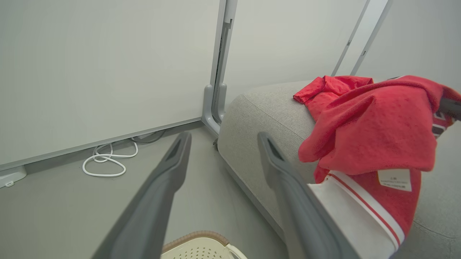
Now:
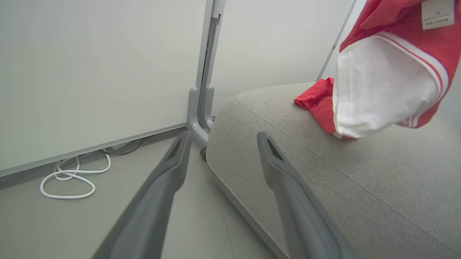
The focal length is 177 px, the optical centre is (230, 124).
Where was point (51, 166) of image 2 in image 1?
[91, 150]
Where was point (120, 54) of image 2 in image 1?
[147, 57]
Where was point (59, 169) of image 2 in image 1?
[96, 153]
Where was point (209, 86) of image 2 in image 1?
[222, 84]
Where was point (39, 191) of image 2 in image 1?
[82, 170]
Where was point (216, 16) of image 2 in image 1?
[228, 21]
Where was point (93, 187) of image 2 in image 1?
[124, 169]
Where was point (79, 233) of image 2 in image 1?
[113, 204]
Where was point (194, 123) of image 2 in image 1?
[208, 117]
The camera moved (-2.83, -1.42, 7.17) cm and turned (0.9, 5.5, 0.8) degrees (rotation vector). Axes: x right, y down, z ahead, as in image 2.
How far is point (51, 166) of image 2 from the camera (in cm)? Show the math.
In image 1: (91, 150)
Lens distortion: too large to triangulate
Depth by eye ~ 52.1 cm
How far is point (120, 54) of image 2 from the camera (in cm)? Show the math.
In image 1: (147, 57)
Lens distortion: small
With the camera's turn undone = (147, 57) rotated by (-0.9, -5.5, -0.8) degrees = (125, 58)
Shift in x = 125 - 120 = 5 px, too small to triangulate
Depth by eye ~ 45.9 cm
